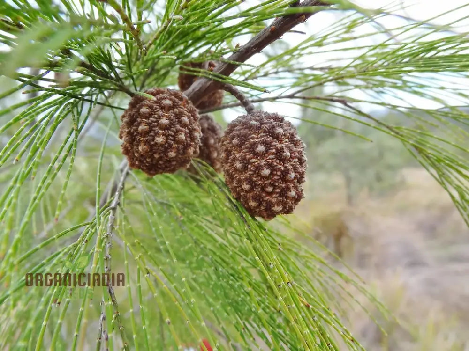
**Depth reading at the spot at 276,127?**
3.0 in

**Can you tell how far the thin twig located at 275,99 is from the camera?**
3.8 in

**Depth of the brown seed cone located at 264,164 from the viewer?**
2.9 in

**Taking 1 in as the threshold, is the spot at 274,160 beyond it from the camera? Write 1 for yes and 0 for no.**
1

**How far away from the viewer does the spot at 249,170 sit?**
2.9 in

